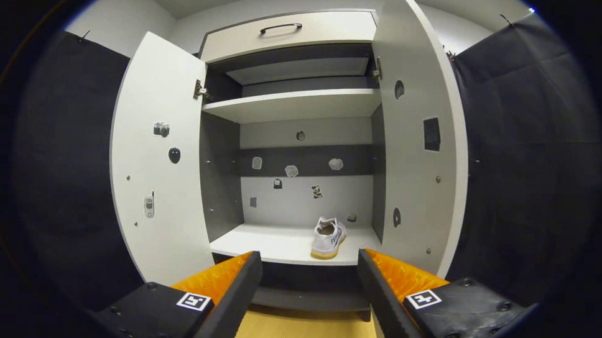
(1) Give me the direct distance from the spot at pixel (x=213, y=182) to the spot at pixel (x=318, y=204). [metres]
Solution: 0.379
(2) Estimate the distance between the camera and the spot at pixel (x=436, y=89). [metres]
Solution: 0.166
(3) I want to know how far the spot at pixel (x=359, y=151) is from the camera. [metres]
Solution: 0.689
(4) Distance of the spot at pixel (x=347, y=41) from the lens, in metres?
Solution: 0.401
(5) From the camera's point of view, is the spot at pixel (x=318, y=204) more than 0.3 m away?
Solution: Yes.
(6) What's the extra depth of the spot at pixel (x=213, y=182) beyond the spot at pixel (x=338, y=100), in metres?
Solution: 0.080
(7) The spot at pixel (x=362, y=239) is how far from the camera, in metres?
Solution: 0.555
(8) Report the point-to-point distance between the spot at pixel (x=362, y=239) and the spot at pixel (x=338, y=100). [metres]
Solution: 0.462
